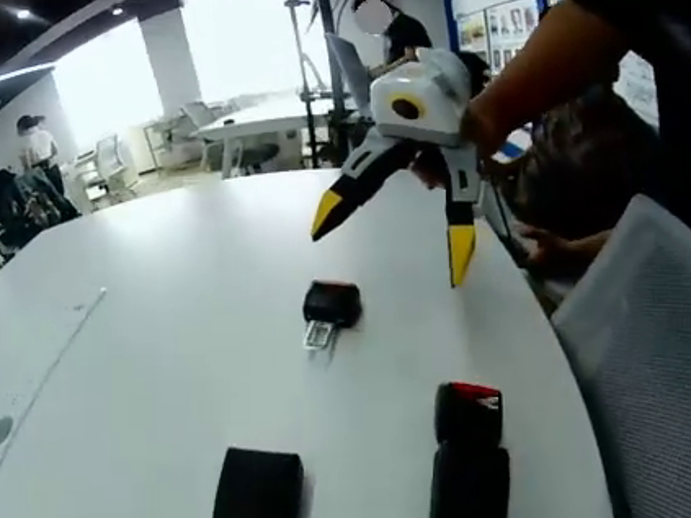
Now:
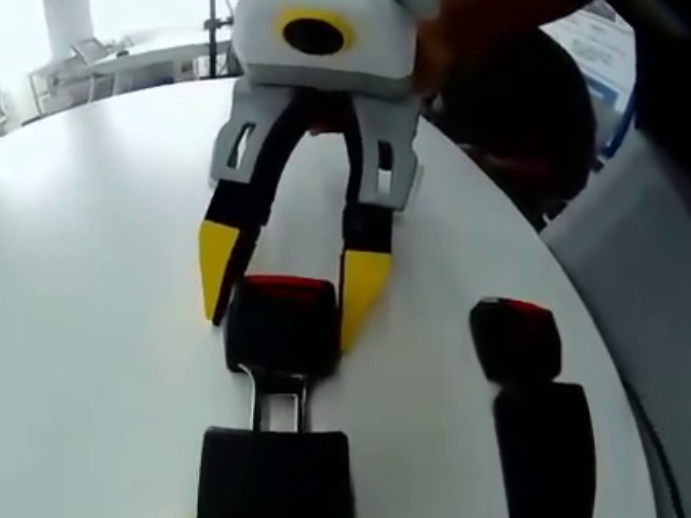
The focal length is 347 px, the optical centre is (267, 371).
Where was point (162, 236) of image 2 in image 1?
[245, 317]
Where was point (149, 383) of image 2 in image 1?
[218, 410]
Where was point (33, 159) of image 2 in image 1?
[159, 228]
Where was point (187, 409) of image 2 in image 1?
[235, 428]
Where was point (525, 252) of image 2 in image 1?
[529, 339]
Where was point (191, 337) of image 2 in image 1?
[249, 388]
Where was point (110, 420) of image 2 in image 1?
[190, 427]
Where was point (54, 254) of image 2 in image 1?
[172, 317]
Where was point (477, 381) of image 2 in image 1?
[431, 441]
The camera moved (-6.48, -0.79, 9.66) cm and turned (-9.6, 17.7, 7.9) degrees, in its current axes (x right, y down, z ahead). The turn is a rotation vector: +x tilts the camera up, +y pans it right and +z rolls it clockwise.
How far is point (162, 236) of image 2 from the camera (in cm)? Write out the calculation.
In image 1: (245, 317)
Lens distortion: too large to triangulate
Depth ≈ 21.4 cm
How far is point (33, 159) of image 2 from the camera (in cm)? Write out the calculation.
In image 1: (159, 228)
Lens distortion: too large to triangulate
Depth ≈ 31.9 cm
